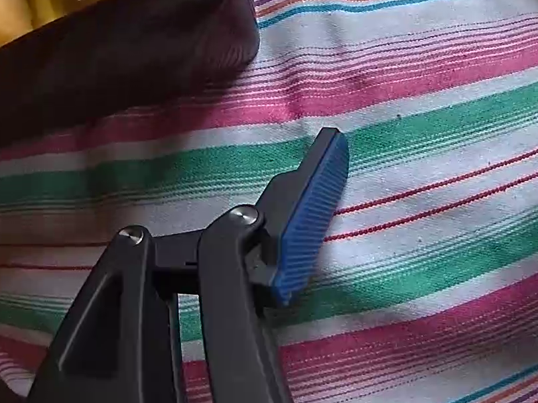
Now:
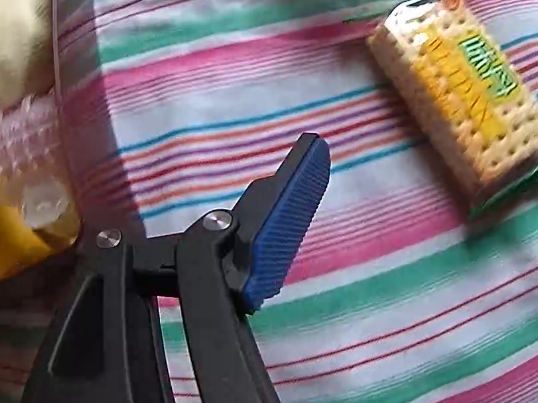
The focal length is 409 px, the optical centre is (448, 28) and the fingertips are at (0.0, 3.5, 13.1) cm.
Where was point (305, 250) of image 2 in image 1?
[451, 57]
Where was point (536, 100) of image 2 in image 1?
out of view
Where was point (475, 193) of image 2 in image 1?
out of view
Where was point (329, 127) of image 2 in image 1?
out of view
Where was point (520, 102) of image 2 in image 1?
out of view
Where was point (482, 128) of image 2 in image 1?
out of view
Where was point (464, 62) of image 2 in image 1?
out of view
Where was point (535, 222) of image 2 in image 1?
out of view
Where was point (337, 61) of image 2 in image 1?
out of view
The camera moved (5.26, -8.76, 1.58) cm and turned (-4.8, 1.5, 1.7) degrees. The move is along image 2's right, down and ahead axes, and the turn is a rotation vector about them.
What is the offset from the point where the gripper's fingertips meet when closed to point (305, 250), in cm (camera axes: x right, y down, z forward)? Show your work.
Match in image 1: (451, 57)
Lens distortion: too large to triangulate
Estimated depth ≈ 13.4 cm
Right of the camera ≈ -5.6 cm
Down from the camera ≈ 8.6 cm
Offset = (right, down, depth) - fingertips = (-5.6, 8.6, 13.4) - (0.0, 3.5, 13.1) = (-5.6, 5.1, 0.3) cm
Between the fingers? no
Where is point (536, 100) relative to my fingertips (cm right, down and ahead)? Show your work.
Match in image 1: out of view, so can't triangulate
Estimated depth ≈ 17.7 cm
Right of the camera = (x - centre x) · depth / focal length = (536 - 448) · 17.7 / 409 = 3.8 cm
Down from the camera = (y - centre y) · depth / focal length = (100 - 28) · 17.7 / 409 = 3.1 cm
Offset = (right, down, depth) - fingertips = (3.8, 3.1, 17.7) - (0.0, 3.5, 13.1) = (3.8, -0.4, 4.6) cm
Between the fingers? no
